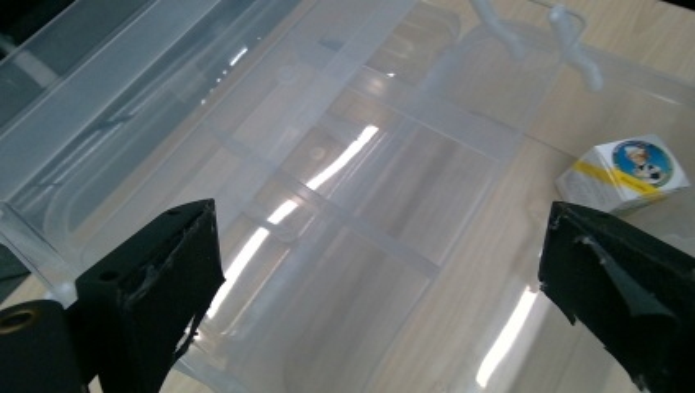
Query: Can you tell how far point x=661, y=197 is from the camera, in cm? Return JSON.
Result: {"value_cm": 24.9}
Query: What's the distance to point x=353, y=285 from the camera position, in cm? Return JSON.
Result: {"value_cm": 29.7}
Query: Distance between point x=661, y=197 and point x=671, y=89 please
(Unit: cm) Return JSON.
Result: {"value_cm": 17.6}
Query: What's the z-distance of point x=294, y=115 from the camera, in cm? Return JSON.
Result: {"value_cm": 37.0}
